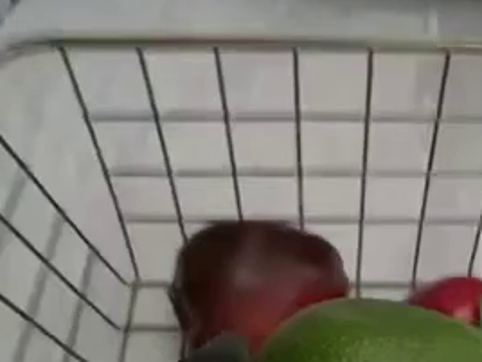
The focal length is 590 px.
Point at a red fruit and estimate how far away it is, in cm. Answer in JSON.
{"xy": [259, 271], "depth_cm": 23.9}
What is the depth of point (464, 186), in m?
0.352
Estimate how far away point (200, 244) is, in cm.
24.9
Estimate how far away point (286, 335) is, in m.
0.089
